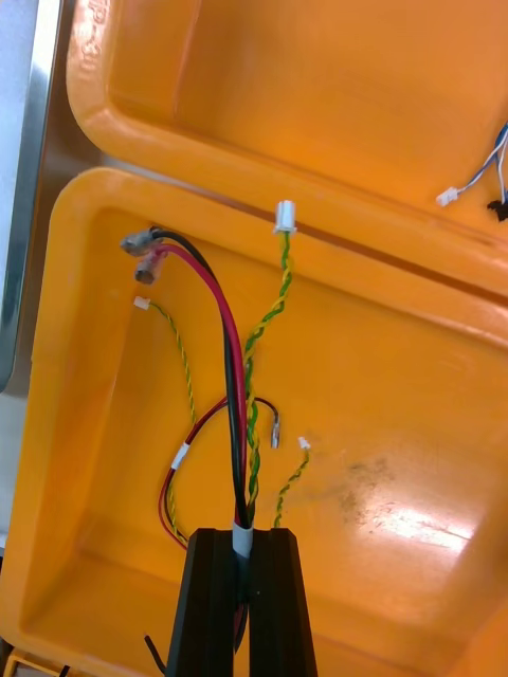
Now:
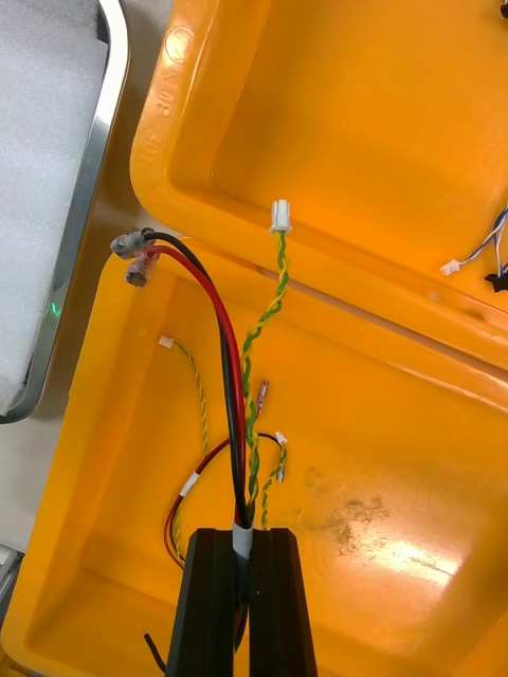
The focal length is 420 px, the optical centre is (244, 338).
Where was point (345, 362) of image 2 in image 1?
[337, 313]
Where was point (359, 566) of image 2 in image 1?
[366, 534]
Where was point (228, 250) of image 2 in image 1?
[186, 179]
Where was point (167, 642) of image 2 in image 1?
[170, 620]
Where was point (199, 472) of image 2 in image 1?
[189, 442]
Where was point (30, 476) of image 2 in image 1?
[16, 457]
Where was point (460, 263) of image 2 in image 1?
[459, 191]
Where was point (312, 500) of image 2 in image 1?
[312, 466]
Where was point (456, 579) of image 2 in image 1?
[471, 542]
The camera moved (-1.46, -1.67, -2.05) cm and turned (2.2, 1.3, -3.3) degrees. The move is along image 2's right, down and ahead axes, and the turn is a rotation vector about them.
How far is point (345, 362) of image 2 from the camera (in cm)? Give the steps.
Match in image 1: (337, 313)
Lens distortion: small
With the camera's turn undone = (337, 313) rotated by (-2.2, -1.3, 3.3) degrees = (328, 334)
Parallax in y = 334 - 362 = -28 px
Pixels from centre = 334 - 338 = -4 px
Depth = (focal length × move down - pixels from centre × move ahead) / parallax = (420 × (-1.67) - (-4) × (-2.05)) / (-28) = (-701.4 - 8.2) / (-28) = -709.6 / (-28) = 25.3 cm
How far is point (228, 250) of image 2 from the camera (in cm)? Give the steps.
Match in image 1: (186, 179)
Lens distortion: small
With the camera's turn undone = (186, 179) rotated by (-2.2, -1.3, 3.3) degrees = (186, 193)
Parallax in y = 193 - 250 = -57 px
Pixels from centre = 193 - 338 = -145 px
Depth = (focal length × move down - pixels from centre × move ahead) / parallax = (420 × (-1.67) - (-145) × (-2.05)) / (-57) = (-701.4 - 297.25) / (-57) = -998.65 / (-57) = 17.5 cm
